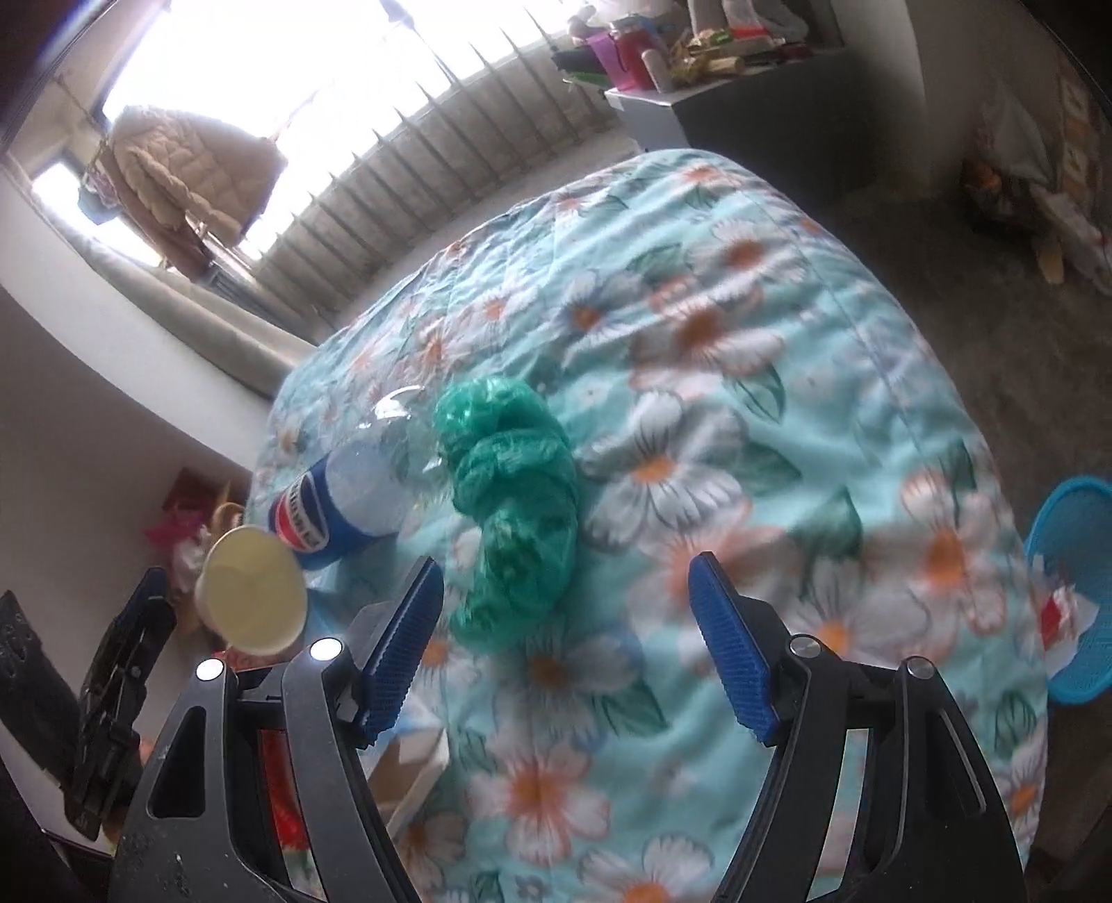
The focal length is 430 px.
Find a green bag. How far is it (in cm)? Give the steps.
Pixel: (515, 487)
Opposite edges: (500, 377), (522, 639)
Size in pixels = √((522 − 500)² + (639 − 377)²) = 263 px
Real size ≈ 10.5 cm
Distance from the camera = focal length × real size / size in pixels = 430 × 10.5 / 263 = 17.2 cm
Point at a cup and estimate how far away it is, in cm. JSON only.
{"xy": [251, 598], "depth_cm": 18.5}
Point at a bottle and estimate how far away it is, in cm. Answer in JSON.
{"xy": [348, 501], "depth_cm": 21.0}
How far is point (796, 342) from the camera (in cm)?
15.9
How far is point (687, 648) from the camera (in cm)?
13.7
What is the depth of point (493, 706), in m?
0.163
